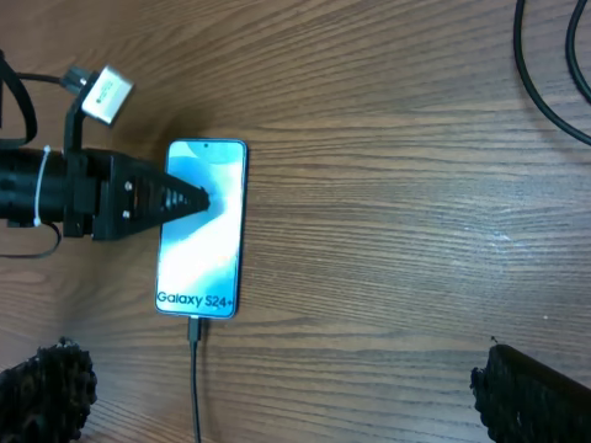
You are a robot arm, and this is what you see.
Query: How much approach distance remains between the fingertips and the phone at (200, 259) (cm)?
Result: About 23.9 cm.
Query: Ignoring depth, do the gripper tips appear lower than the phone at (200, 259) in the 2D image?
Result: Yes.
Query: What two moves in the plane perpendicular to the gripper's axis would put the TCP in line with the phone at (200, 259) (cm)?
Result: The sideways and vertical offset from the gripper's axis to the phone at (200, 259) is 8.5 cm to the left and 11.0 cm down.
